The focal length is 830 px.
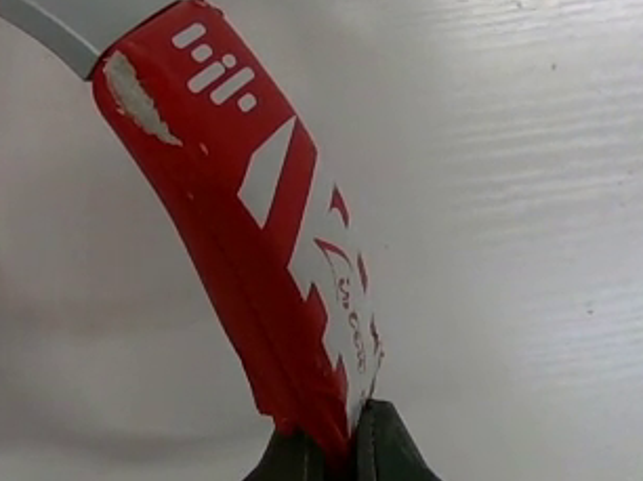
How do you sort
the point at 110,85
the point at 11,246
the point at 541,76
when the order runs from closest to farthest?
the point at 110,85, the point at 541,76, the point at 11,246

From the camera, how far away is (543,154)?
0.24 meters

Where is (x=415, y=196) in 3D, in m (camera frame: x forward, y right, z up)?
(0.244, 0.028, 0.013)

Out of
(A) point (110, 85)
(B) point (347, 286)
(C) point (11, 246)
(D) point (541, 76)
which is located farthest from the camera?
(C) point (11, 246)

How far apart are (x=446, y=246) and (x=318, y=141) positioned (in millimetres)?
49

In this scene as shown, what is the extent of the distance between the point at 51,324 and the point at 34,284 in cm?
1.4

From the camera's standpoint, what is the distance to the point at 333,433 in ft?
0.38

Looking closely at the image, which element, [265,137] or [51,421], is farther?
[51,421]

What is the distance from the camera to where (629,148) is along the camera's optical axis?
0.23 metres

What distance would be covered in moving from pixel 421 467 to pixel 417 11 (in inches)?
6.08

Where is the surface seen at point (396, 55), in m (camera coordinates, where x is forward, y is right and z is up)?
(0.232, 0.021, 0.051)

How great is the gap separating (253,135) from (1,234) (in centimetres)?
17.5

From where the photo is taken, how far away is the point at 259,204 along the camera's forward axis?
0.347 ft

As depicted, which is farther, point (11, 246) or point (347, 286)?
point (11, 246)

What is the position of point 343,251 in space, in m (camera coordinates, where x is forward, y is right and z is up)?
(0.122, 0.003, -0.002)

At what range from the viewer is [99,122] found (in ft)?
0.80

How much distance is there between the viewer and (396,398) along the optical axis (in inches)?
10.41

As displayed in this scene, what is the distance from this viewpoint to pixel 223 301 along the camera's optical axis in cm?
11.0

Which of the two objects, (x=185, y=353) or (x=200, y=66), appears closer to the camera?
(x=200, y=66)

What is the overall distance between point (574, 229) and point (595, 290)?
0.02 m

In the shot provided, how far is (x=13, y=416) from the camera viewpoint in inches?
10.94

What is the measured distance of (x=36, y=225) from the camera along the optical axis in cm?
25.6
